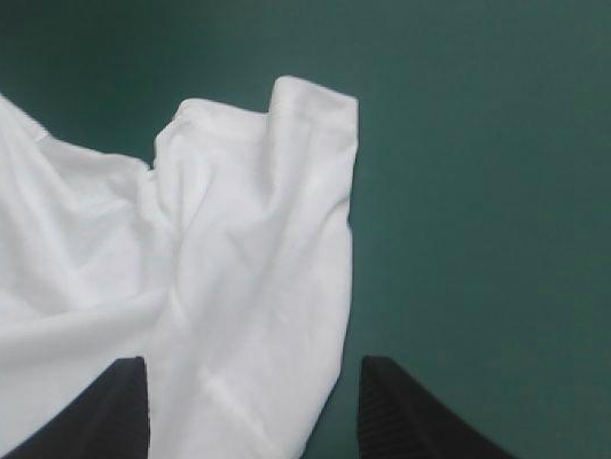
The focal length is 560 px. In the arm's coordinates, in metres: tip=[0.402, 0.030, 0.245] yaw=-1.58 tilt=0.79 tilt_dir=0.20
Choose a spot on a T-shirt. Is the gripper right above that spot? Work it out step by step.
T-shirt: at (256, 230)
Spot straight below the gripper: (308, 449)
Gap right in the image: about -0.026 m
Gap up in the image: about 0.114 m
Image right, in the arm's axes = (cos(yaw), sin(yaw)) = (cos(-1.58), sin(-1.58)) = (-0.009, -1.000)
Image up, in the arm's axes = (-sin(yaw), cos(yaw)) = (1.000, -0.009)
Move = gap right * image right + gap up * image up = -0.026 * (-0.009, -1.000) + 0.114 * (1.000, -0.009) = (0.114, 0.025) m
Target = tip + move = (0.402, 0.030) + (0.114, 0.025) = (0.516, 0.055) m
Length of the move = sqrt(0.114^2 + 0.025^2) = 0.117 m
Lined up (within 0.02 m)? 0.117 >= 0.02, so no
